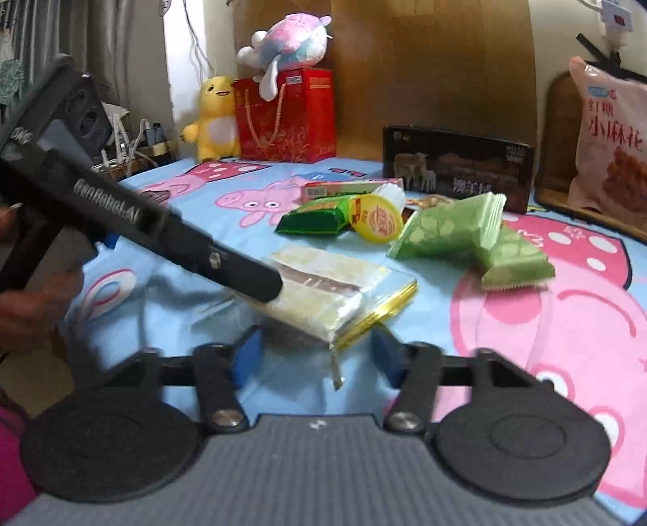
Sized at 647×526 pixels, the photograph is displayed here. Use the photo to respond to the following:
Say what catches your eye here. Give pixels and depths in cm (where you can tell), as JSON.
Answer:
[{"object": "red gift bag", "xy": [287, 117], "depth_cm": 55.4}, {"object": "pink snack bag", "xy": [610, 137]}, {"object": "packet", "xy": [332, 291], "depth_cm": 14.1}, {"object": "black open box", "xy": [457, 166], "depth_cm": 32.9}]

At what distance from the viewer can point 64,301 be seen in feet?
0.419

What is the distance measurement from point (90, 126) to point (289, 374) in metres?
0.195

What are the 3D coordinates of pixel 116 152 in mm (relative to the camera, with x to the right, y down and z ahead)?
(-615, -330, 731)

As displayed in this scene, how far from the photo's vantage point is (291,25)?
446 mm

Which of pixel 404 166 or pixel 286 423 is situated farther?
pixel 404 166

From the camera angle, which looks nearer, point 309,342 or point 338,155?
point 309,342

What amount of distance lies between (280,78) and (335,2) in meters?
0.222

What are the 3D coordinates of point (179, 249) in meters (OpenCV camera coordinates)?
(-0.054, -0.004, 0.110)

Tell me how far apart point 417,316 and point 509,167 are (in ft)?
0.808

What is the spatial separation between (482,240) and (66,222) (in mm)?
249

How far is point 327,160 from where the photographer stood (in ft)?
1.909

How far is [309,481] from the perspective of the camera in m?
0.039

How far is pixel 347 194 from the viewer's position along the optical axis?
11.82 inches

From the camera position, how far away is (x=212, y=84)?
59.0 cm

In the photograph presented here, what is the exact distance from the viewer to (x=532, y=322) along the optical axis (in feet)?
0.507

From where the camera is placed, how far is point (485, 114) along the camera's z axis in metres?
0.418

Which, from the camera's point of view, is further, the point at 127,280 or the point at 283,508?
the point at 127,280
